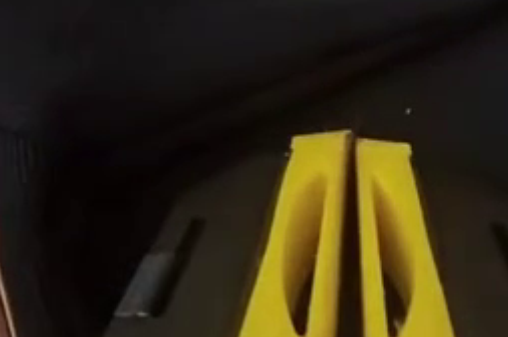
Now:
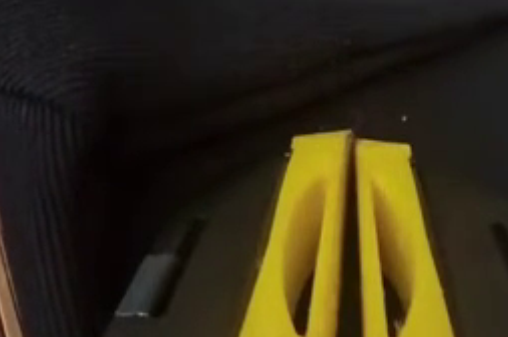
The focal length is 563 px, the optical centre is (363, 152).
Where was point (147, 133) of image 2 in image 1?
[127, 152]
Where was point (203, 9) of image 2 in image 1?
[182, 28]
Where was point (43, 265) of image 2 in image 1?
[28, 278]
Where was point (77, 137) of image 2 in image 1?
[48, 162]
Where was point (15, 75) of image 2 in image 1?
out of view
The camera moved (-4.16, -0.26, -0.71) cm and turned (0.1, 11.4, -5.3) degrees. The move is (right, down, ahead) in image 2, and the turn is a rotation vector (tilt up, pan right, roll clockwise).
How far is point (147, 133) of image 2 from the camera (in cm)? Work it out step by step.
In image 1: (127, 152)
Lens distortion: too large to triangulate
Depth ≈ 15.3 cm
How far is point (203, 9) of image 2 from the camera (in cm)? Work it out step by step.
In image 1: (182, 28)
Lens distortion: too large to triangulate
Depth ≈ 17.9 cm
